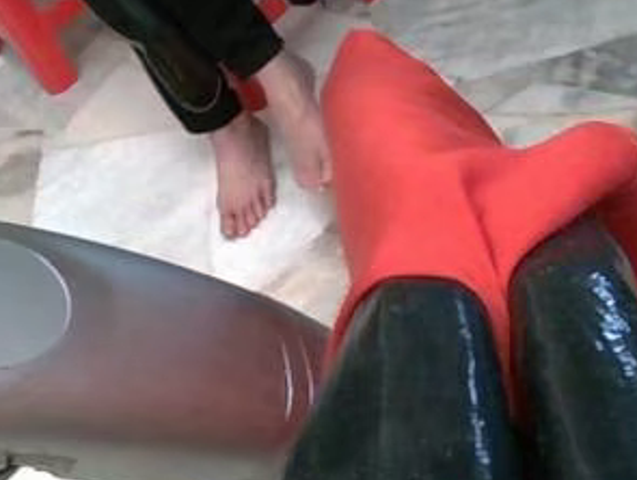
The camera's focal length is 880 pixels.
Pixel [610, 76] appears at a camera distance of 112 cm.
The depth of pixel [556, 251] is 7 cm.
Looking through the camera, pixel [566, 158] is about 9 cm away.
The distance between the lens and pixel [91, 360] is 30 cm.
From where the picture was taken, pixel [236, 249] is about 129 cm away.
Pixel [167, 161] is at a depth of 150 cm.
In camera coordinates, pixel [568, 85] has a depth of 114 cm.
